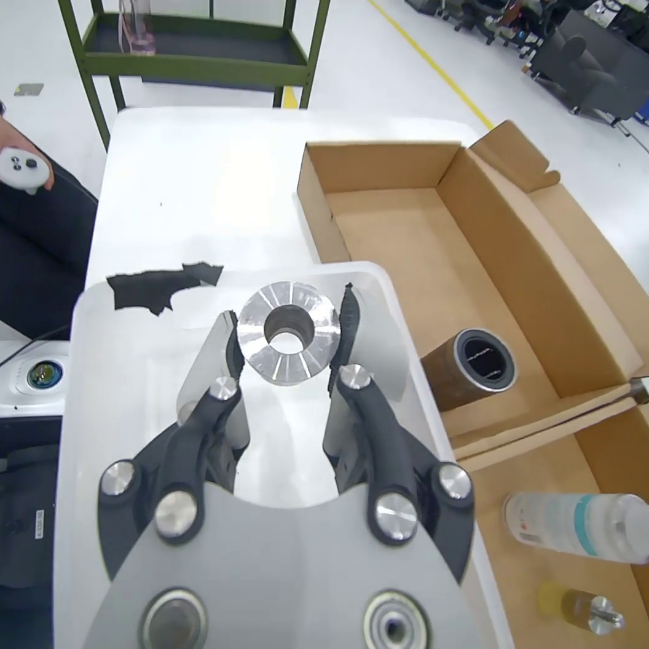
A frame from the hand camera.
Tell me how wide the metal bushing at 283,307 is. [cm]
=> 3.9 centimeters
Which one is closer to the lens, the metal bushing at 283,307 or the white bottle at 567,530, in this image?
=> the metal bushing
In the actual world, the metal bushing at 283,307 is how far from the white bottle at 567,530? [cm]
=> 23.8 centimeters
